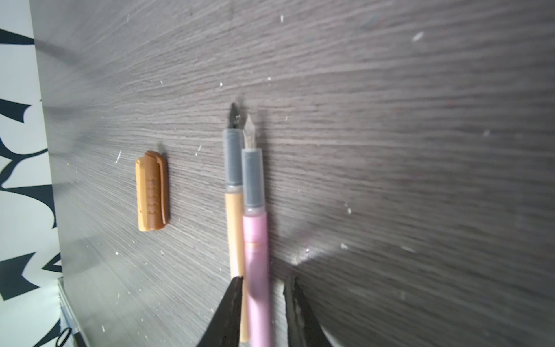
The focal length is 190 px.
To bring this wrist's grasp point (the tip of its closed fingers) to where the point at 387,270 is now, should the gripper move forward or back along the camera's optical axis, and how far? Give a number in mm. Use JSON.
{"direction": "back", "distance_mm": 23}

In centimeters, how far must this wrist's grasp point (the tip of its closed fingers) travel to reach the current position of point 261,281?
0.3

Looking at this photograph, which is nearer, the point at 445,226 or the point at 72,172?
the point at 445,226

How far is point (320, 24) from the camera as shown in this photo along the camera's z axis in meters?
0.077

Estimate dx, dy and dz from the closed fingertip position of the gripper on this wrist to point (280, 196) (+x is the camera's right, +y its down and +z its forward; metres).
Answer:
(0.008, -0.041, 0.001)

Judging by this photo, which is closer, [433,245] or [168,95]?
[433,245]

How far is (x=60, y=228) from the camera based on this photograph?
0.462 m

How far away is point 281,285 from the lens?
0.326 feet

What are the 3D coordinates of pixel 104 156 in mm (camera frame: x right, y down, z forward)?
(-194, -22, 233)

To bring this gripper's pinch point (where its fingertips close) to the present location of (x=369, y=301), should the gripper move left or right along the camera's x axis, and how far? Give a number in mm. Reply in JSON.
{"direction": "right", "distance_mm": 42}

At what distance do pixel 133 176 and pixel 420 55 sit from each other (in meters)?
0.224

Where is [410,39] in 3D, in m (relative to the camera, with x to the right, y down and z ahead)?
(0.046, -0.040, 0.062)

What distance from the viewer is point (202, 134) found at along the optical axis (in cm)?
12.4

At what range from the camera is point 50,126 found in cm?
41.7

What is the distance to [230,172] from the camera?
0.324ft

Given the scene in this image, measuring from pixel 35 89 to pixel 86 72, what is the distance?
0.394 meters

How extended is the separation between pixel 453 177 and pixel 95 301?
48.4cm

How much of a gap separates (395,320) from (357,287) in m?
0.015

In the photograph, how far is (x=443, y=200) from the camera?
0.198 feet

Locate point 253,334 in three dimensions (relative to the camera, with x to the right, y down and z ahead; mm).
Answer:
(-7, 77, 100)

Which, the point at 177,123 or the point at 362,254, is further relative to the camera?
the point at 177,123

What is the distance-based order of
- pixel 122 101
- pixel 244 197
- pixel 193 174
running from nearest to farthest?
1. pixel 244 197
2. pixel 193 174
3. pixel 122 101

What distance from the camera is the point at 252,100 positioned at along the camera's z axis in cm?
9.9

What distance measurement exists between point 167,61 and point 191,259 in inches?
5.35

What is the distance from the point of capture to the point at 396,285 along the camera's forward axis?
7.0cm

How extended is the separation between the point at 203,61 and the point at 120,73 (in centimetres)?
12.6

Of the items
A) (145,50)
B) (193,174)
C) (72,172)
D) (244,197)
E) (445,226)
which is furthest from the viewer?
(72,172)
